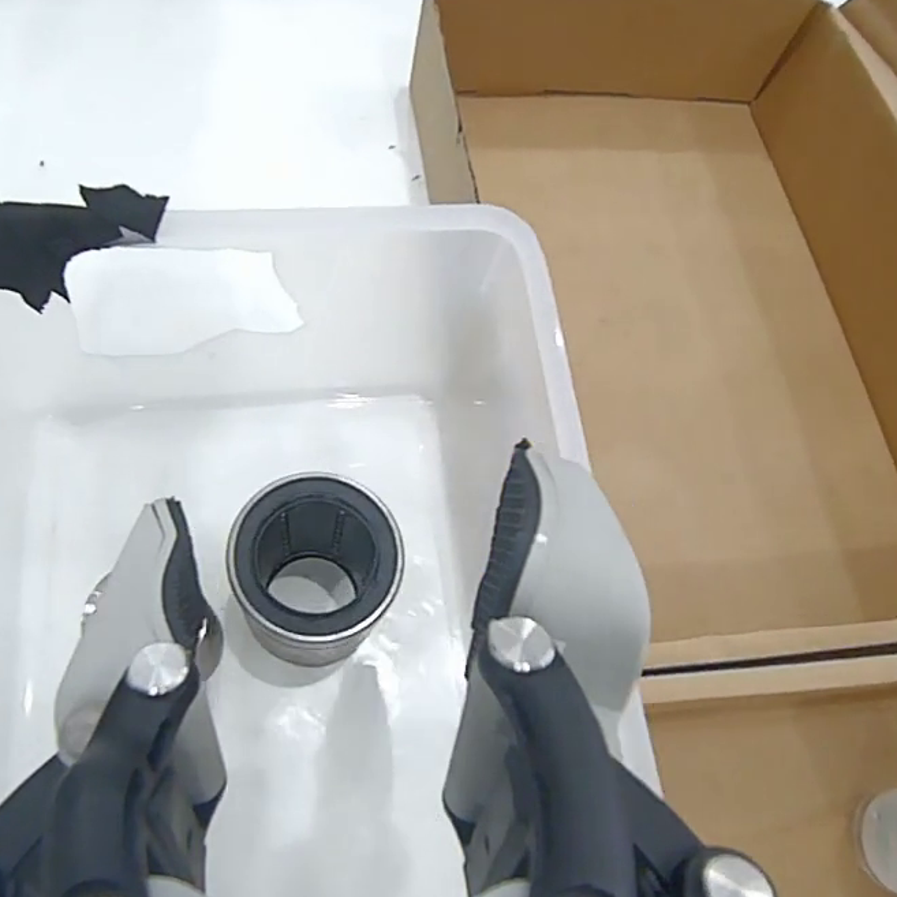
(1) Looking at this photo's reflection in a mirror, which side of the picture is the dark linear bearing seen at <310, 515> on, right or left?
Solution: Right
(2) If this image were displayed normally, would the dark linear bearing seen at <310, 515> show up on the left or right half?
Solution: Left
